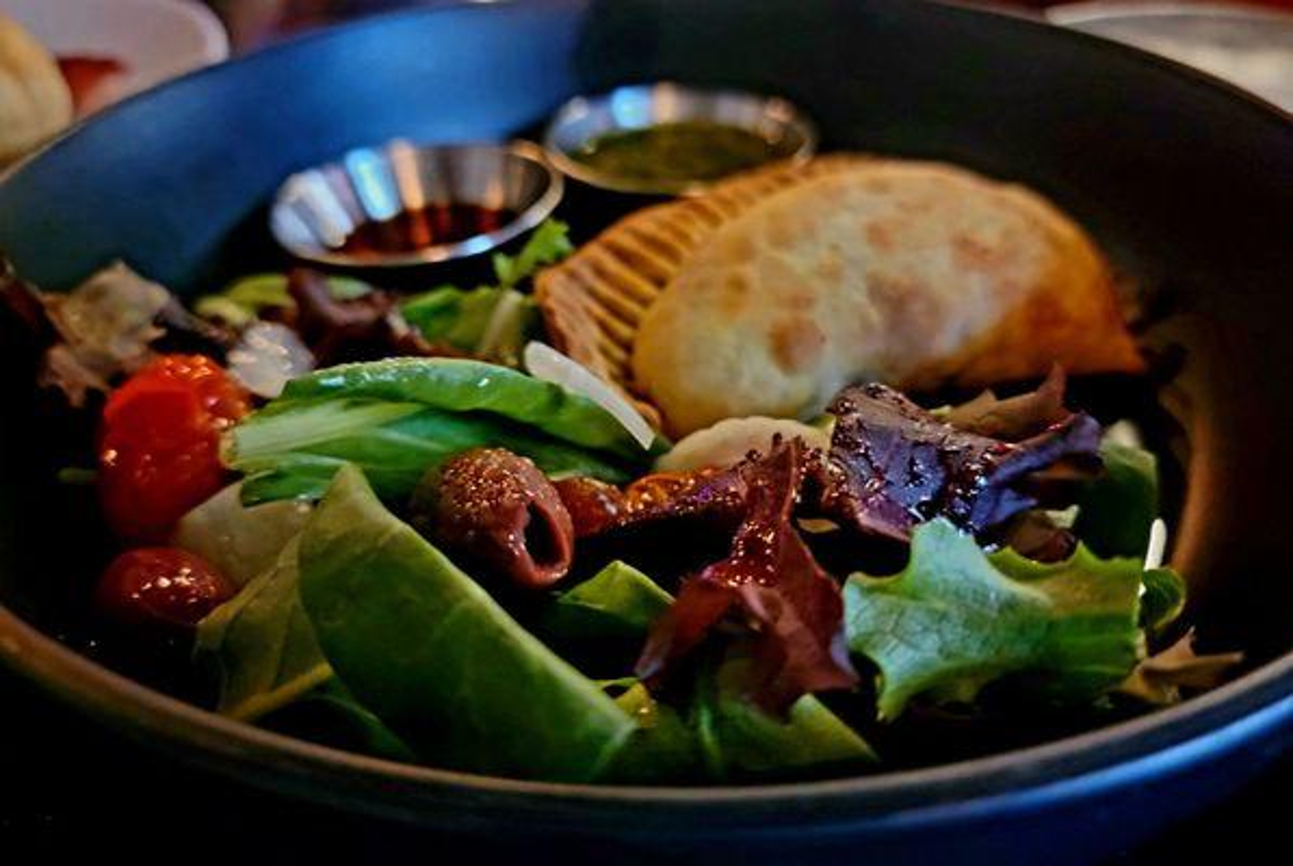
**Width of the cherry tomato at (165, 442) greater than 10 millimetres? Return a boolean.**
True

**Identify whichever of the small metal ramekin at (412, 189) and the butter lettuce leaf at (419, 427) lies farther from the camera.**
The small metal ramekin

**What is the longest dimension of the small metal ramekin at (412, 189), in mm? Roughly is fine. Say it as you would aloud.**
Sixty-five millimetres

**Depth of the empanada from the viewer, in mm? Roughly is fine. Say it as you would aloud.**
Four hundred sixteen millimetres

